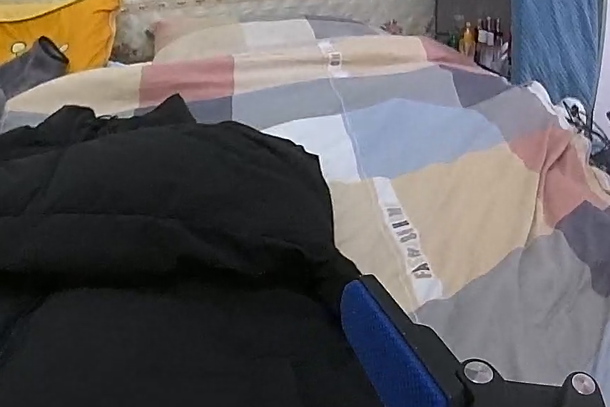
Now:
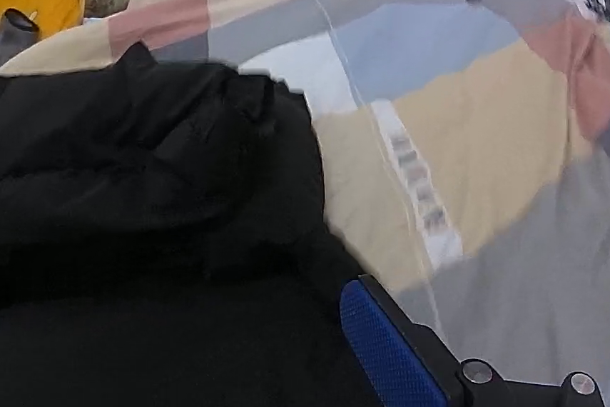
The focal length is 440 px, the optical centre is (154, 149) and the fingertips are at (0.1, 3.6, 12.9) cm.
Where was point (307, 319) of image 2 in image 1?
[311, 322]
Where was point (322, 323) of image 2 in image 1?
[325, 326]
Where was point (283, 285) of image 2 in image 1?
[290, 295]
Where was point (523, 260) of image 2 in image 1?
[491, 305]
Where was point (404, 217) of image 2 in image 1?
[397, 266]
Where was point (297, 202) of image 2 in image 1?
[311, 229]
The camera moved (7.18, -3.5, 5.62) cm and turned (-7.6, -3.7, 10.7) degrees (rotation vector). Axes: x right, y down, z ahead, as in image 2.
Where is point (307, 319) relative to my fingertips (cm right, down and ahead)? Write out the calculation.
Same point in image 1: (311, 322)
Lens distortion: large, but it has little effect on this depth
With the camera's turn undone = (311, 322) rotated by (7.6, 3.7, -10.7) degrees = (361, 228)
Shift in y = 228 − 319 = -91 px
Pixels from centre = 228 − 149 = 79 px
Depth = (focal length × move down − pixels from centre × move ahead) / shift = (440 × (-3.5) − 79 × 5.62) / (-91) = (-1540 − 443.98) / (-91) = -1983.98 / (-91) = 21.8 cm
Right of the camera ≈ 8.4 cm
Down from the camera ≈ 9.3 cm
From the fingertips = (right, down, depth) − fingertips = (8.4, 9.3, 21.8) − (0.1, 3.6, 12.9) = (8.3, 5.7, 8.9) cm
Is that point where the fingertips would close? no
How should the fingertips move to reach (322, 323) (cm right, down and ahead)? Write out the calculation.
Same point in image 1: (325, 326)
Lens distortion: large, but it has little effect on this depth
With the camera's turn undone = (325, 326) rotated by (7.6, 3.7, -10.7) degrees = (376, 229)
Shift in y = 229 − 323 = -94 px
Pixels from centre = 229 − 149 = 80 px
Depth = (focal length × move down − pixels from centre × move ahead) / shift = (440 × (-3.5) − 80 × 5.62) / (-94) = (-1540 − 449.6) / (-94) = -1989.6 / (-94) = 21.2 cm
Right of the camera ≈ 9.0 cm
Down from the camera ≈ 9.3 cm
From the fingertips = (right, down, depth) − fingertips = (9.0, 9.3, 21.2) − (0.1, 3.6, 12.9) = (8.9, 5.7, 8.3) cm
Is that point where the fingertips would close? no
